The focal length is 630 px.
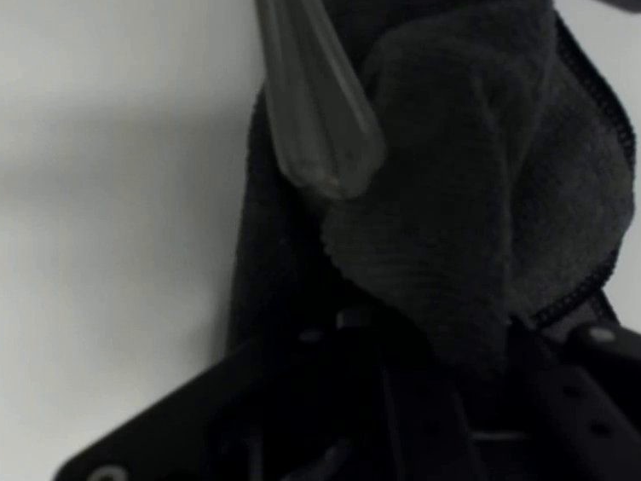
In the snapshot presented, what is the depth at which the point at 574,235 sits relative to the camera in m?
0.139

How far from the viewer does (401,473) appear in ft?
0.256

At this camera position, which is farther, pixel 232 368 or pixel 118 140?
pixel 118 140

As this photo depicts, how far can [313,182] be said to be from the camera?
12.8 cm

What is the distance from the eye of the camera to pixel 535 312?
144 mm

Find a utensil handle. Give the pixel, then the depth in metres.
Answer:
(321,102), 0.127 metres

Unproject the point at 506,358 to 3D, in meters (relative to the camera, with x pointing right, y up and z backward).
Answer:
(0.032, -0.020, -0.110)

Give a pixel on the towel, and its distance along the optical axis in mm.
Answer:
(453,129), 116 mm

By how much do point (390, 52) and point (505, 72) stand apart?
22 millimetres

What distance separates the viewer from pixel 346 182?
122 millimetres

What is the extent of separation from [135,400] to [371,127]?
0.095 m

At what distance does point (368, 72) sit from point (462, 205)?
3.3 cm

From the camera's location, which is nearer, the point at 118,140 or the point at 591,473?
the point at 591,473

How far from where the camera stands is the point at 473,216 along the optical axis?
11.5cm

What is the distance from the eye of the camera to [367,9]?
133mm

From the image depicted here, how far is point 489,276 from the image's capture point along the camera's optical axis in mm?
115

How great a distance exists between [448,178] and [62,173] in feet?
0.305

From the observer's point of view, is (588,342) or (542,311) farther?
(542,311)

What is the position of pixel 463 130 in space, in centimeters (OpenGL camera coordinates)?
(2.6, 2.0, -11.6)
